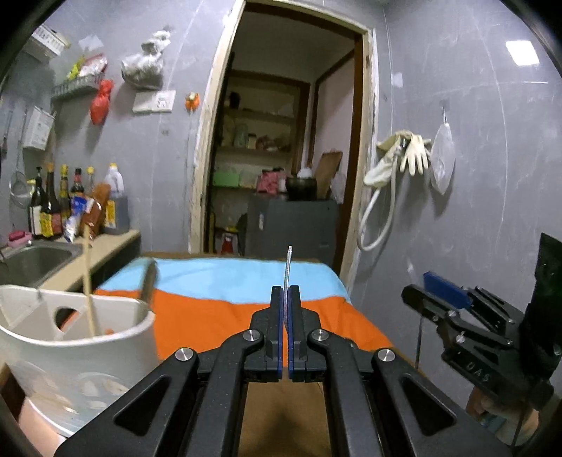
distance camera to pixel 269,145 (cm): 202.6
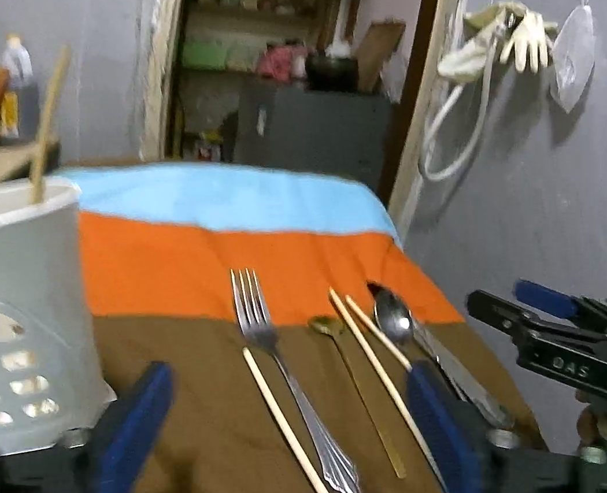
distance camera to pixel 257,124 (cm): 130.0
